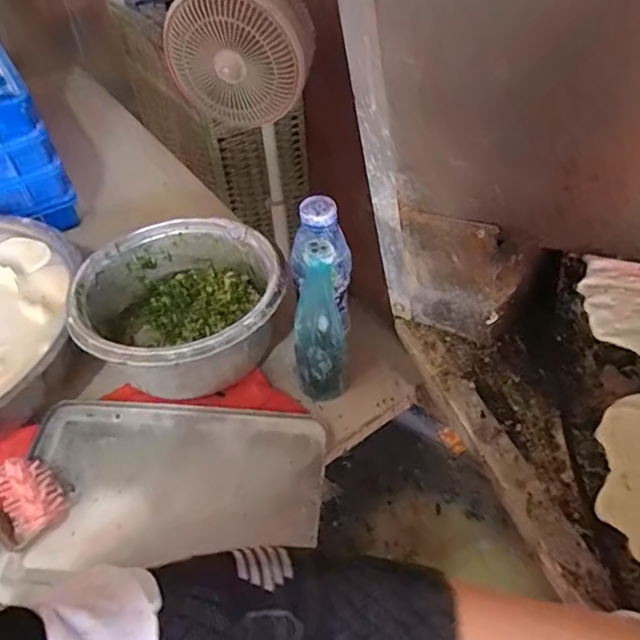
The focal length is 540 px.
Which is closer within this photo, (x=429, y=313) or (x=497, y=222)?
(x=497, y=222)

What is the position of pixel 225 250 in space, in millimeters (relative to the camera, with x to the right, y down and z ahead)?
(-129, -94, 738)

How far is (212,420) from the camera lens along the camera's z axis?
0.643 metres

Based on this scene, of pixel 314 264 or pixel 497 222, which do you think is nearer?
pixel 497 222

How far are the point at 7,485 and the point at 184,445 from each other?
0.600 feet

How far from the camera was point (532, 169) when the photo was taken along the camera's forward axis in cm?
39.6

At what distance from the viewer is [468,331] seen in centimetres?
59.5

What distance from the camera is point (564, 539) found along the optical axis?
0.467m

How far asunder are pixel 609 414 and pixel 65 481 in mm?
560

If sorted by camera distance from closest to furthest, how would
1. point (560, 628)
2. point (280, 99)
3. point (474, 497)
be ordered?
point (560, 628), point (474, 497), point (280, 99)

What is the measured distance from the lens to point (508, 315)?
24.18 inches

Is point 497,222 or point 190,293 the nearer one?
point 497,222

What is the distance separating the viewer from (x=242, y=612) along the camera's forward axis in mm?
250

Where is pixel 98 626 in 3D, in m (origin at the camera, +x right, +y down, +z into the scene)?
(-0.087, 0.121, 0.213)

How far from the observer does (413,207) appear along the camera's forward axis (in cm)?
48.2

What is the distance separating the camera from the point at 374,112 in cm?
41.5

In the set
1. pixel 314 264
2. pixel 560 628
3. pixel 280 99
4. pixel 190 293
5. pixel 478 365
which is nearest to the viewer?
pixel 560 628

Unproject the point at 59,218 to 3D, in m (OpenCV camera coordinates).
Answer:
(-0.433, -0.168, 0.897)

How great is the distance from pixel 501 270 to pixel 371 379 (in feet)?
0.825

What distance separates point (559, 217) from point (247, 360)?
14.74 inches

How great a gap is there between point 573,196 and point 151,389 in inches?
19.13

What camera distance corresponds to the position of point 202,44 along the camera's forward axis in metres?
0.916

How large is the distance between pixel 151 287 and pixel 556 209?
0.550 meters
